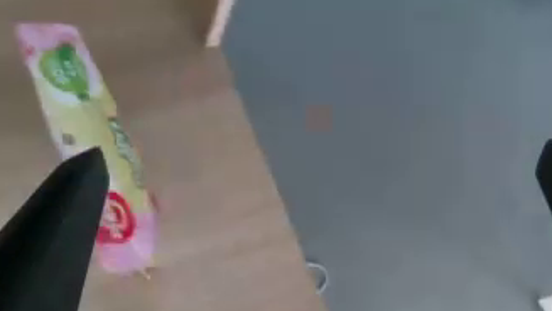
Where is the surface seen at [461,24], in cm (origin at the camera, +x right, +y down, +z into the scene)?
(59.6, -41.7, 177.9)

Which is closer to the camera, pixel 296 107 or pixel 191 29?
pixel 191 29

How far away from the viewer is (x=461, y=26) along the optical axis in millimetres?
1776

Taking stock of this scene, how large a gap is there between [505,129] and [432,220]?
0.428 meters

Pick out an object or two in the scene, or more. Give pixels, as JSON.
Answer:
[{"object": "snack pouch", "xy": [93, 142]}]

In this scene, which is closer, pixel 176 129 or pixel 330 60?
pixel 176 129

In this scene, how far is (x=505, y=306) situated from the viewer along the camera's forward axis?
1452 mm

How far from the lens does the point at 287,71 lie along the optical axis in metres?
1.506

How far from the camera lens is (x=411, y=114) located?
158.6cm

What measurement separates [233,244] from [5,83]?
10.52 inches

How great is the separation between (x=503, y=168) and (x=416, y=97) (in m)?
0.338

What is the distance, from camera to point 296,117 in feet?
4.800

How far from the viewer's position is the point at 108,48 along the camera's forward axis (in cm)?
58.0

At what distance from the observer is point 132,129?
553 millimetres

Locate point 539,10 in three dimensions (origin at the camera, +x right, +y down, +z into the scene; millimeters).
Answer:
(915, -499, 1925)

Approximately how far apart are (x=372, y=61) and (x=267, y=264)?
116.8cm

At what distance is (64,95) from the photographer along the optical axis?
0.364 meters
